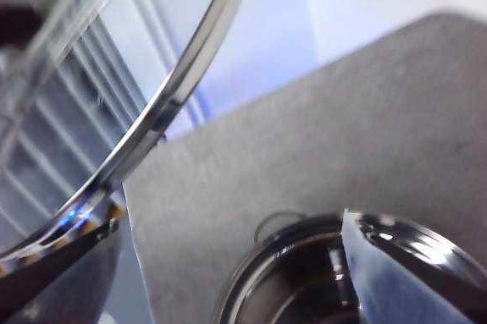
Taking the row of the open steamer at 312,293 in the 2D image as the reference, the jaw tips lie above it.
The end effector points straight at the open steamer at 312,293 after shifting 3.4 inches right and 8.7 inches down.
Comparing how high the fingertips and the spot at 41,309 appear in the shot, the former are higher.
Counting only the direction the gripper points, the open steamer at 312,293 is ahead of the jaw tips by 8.7 inches.
